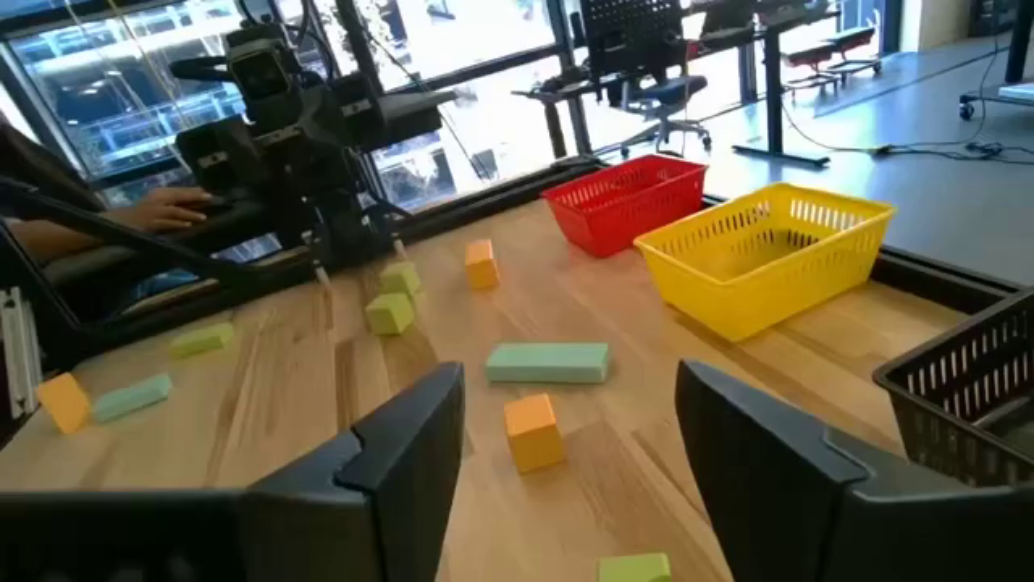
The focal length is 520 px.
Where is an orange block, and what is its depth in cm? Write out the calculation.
Location: (62, 396)
Edges: (50, 380), (82, 424)
Size in the image = √((82 − 50)² + (424 − 380)²) = 54 px
Actual size ≈ 4.9 cm
Depth = focal length × actual size ÷ size in the image = 520 × 4.9 ÷ 54 = 47.2 cm
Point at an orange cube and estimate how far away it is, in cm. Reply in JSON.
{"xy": [482, 269], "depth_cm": 53.5}
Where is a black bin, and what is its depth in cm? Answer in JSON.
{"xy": [957, 382], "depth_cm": 25.6}
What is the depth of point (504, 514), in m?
0.284
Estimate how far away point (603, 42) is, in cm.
234.5
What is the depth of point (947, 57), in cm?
407.8
